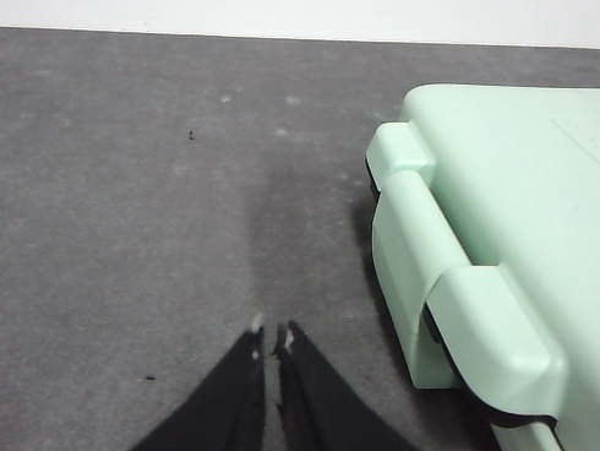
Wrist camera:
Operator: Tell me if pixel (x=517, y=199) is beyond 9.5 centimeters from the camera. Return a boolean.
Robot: True
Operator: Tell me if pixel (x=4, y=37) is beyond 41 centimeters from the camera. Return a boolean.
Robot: True
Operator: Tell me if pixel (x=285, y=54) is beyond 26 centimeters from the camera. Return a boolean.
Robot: True
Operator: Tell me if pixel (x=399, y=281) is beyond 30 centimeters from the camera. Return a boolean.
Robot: False
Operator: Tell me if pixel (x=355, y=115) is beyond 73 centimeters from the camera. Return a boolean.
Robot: False
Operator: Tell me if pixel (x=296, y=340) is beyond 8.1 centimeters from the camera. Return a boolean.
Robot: True
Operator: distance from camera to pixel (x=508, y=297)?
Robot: About 20 centimeters
